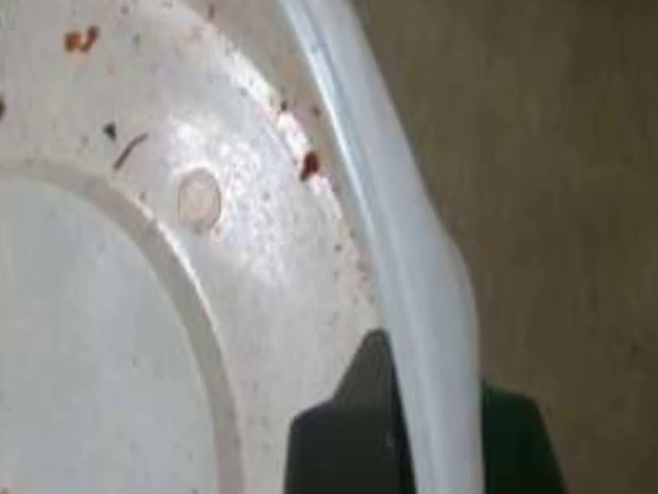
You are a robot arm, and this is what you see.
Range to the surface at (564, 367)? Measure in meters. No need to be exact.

The surface at (564, 367) sits about 0.74 meters away.

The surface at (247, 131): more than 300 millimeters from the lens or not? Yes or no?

No

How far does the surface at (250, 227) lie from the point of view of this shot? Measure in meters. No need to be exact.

It's roughly 0.17 meters from the lens.

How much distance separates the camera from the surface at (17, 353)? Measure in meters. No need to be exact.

Estimated at 0.19 meters.

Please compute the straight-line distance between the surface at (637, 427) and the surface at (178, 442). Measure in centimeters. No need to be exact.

It comes to 62 centimeters.

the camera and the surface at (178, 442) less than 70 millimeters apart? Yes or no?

No

